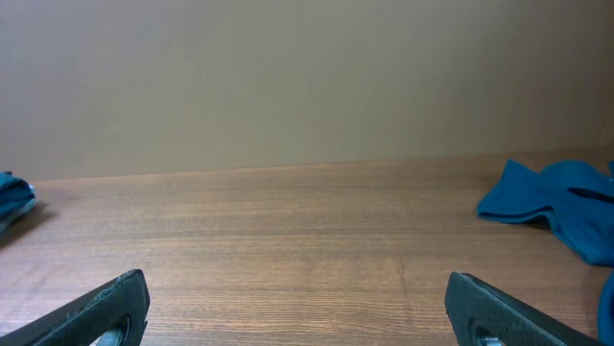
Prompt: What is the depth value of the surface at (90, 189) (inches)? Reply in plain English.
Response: I'd say 24.5 inches.

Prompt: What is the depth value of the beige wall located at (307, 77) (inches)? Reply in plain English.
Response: I'd say 21.7 inches.

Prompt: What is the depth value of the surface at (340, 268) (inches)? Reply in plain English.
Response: I'd say 14.2 inches.

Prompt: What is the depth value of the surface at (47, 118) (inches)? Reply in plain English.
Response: I'd say 24.5 inches.

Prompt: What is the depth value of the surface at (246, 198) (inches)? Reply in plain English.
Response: I'd say 21.0 inches.

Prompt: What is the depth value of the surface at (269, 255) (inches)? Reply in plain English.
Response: I'd say 15.5 inches.

